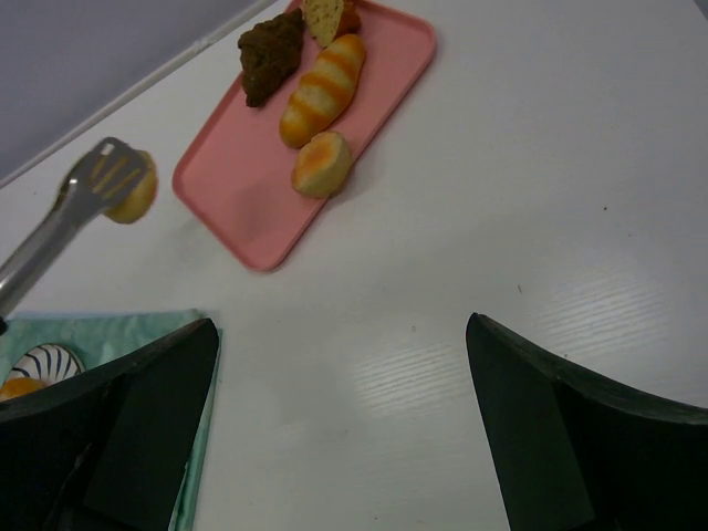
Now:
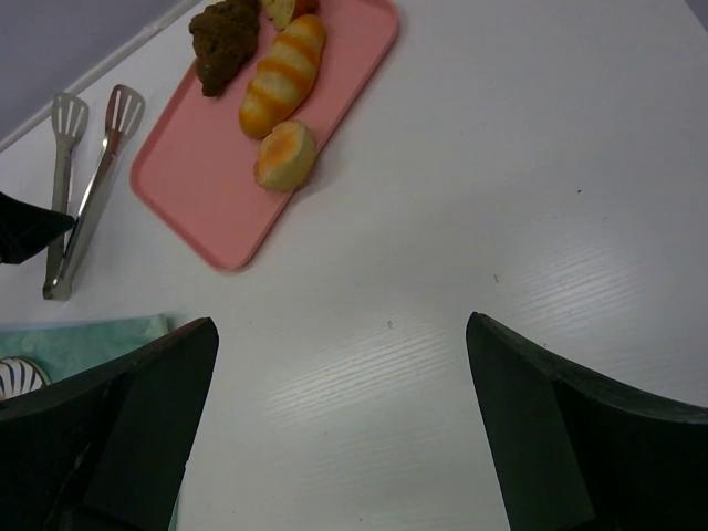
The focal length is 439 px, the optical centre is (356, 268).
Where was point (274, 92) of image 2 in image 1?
[315, 104]
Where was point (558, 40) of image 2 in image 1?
[589, 64]
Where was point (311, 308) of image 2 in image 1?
[338, 309]
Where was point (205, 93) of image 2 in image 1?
[248, 104]
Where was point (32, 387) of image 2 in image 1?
[66, 374]
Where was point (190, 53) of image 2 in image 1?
[237, 67]
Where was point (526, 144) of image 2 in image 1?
[554, 161]
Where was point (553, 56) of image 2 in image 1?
[584, 80]
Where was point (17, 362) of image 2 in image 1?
[54, 348]
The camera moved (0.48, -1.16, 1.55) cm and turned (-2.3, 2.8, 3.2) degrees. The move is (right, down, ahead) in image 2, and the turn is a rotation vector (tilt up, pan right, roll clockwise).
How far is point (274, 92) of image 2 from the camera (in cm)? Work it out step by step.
Match in image 1: (315, 104)
Lens distortion: small
With the camera's turn undone = (315, 104) rotated by (2.3, -2.8, -3.2) degrees = (283, 86)
Shift in x = 283 - 274 = 9 px, too small to triangulate
Depth ≈ 40.8 cm
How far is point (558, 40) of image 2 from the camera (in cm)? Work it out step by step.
Match in image 1: (589, 64)
Lens distortion: small
With the camera's turn undone = (589, 64) rotated by (2.3, -2.8, -3.2) degrees = (554, 35)
Shift in y = 35 - 40 = -5 px, too small to triangulate
Depth ≈ 34.0 cm
